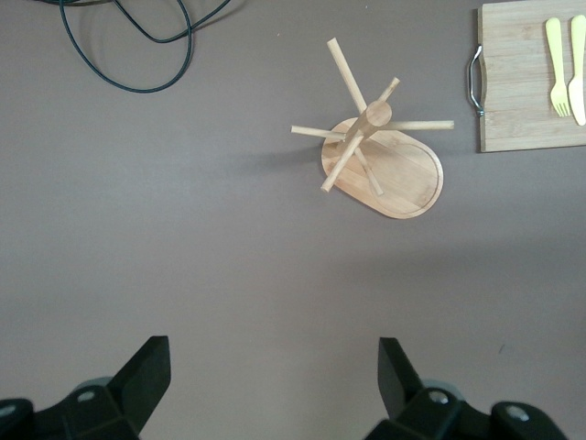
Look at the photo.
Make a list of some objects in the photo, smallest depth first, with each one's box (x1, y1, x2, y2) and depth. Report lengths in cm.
- yellow fork: [546, 17, 570, 116]; 58.3 cm
- wooden cutting board: [478, 0, 586, 152]; 58.5 cm
- wooden mug rack: [291, 38, 454, 218]; 61.0 cm
- wooden cutting board: [321, 118, 443, 219]; 61.2 cm

